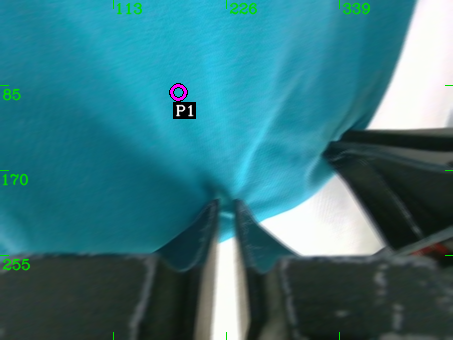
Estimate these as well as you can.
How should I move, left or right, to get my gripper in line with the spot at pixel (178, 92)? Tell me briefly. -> That's left.
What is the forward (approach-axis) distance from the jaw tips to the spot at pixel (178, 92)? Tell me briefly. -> Estimated 1.0 cm.
